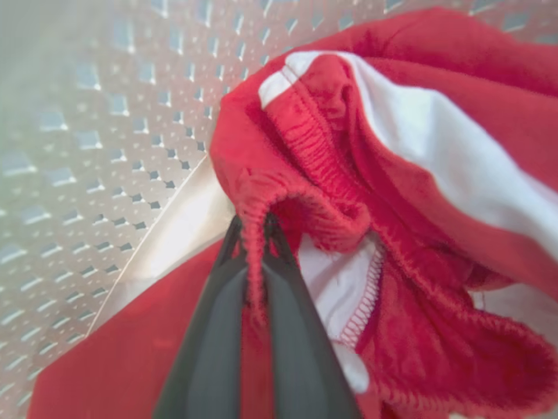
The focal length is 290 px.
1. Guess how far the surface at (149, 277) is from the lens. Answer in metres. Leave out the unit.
0.151
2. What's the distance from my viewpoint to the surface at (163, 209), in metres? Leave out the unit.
0.146
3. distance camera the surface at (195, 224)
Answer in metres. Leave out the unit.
0.158
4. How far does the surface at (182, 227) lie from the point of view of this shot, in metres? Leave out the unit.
0.156
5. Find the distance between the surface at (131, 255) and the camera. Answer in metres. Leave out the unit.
0.143
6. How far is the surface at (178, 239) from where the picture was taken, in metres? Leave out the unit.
0.155
